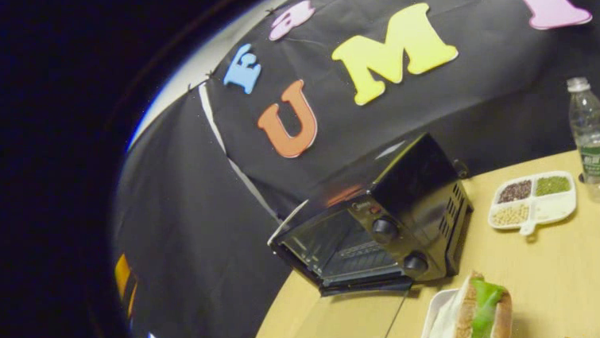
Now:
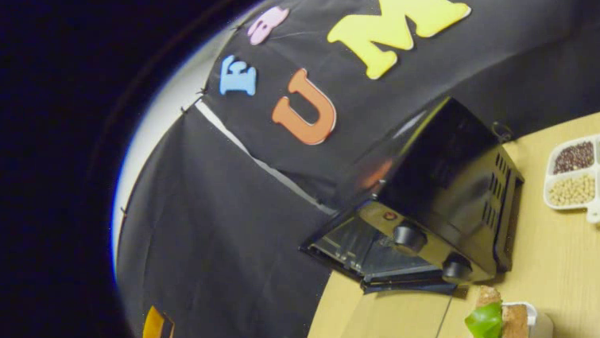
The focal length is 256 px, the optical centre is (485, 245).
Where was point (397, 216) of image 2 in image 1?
[381, 210]
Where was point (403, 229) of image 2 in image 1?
[382, 222]
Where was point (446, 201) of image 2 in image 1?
[415, 209]
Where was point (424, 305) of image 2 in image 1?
[378, 307]
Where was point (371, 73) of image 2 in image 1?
[358, 99]
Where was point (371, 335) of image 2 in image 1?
[323, 336]
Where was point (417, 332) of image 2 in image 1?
[367, 334]
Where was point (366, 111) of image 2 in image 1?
[343, 136]
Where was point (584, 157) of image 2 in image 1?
[523, 192]
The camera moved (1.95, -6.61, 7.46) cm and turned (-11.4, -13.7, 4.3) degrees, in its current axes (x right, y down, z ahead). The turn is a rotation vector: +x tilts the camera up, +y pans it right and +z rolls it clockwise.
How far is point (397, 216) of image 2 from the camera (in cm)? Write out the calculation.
Same point in image 1: (381, 210)
Lens distortion: too large to triangulate
Depth ≈ 21.9 cm
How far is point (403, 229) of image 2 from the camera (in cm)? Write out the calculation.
Same point in image 1: (382, 222)
Lens distortion: too large to triangulate
Depth ≈ 22.8 cm
